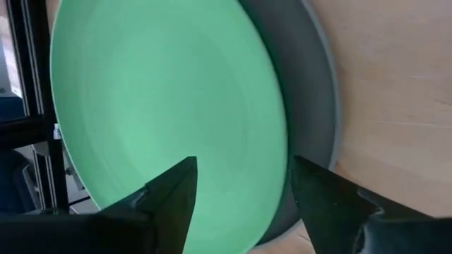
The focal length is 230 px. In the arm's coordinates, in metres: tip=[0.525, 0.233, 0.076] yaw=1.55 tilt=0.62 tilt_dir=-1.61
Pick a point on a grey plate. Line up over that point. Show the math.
Grey plate: pixel (322, 121)
Where the gripper would land: (291, 127)
Error right in the picture ≈ 0.018 m
Error up in the picture ≈ 0.007 m
Picture right, in the arm's axes = (cos(yaw), sin(yaw)) = (cos(1.55), sin(1.55)) = (0.021, 1.000)
Picture up, in the arm's axes = (-sin(yaw), cos(yaw)) = (-1.000, 0.021)
Move = error right * picture right + error up * picture up = 0.018 * (0.021, 1.000) + 0.007 * (-1.000, 0.021) = (-0.007, 0.018) m
Target = tip + move = (0.525, 0.233) + (-0.007, 0.018) = (0.518, 0.251) m
Length of the move = sqrt((-0.007)^2 + 0.018^2) = 0.019 m
Lined up to begin with (within 0.02 m)? 0.019 < 0.02, so yes
